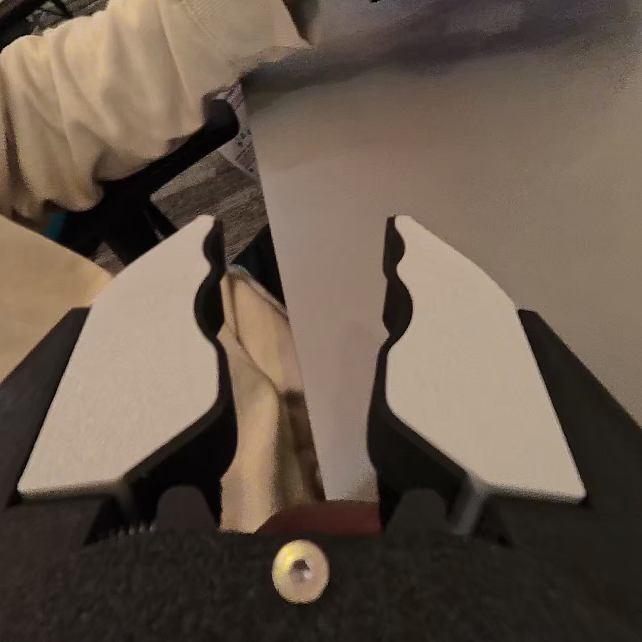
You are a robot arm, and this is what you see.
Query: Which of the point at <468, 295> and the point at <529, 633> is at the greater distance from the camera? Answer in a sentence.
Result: Between the point at <468, 295> and the point at <529, 633>, the one lying at greater depth is the point at <468, 295>.
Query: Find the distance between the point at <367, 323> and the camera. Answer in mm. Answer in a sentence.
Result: The point at <367, 323> appears at a camera distance of 211 millimeters.
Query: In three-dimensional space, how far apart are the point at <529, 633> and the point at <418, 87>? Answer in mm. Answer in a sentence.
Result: The point at <529, 633> and the point at <418, 87> are 296 millimeters apart.
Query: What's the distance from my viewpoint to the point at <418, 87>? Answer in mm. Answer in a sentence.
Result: Along the camera's viewing axis, the point at <418, 87> is 279 millimeters out.
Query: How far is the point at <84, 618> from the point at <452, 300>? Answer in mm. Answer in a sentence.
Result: The distance from the point at <84, 618> to the point at <452, 300> is 76 millimeters.
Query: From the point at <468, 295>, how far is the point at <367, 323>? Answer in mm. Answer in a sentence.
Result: The vector from the point at <468, 295> to the point at <367, 323> has a length of 115 millimeters.
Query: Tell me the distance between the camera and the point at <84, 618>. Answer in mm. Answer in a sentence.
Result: The camera's distance to the point at <84, 618> comes out to 50 millimeters.
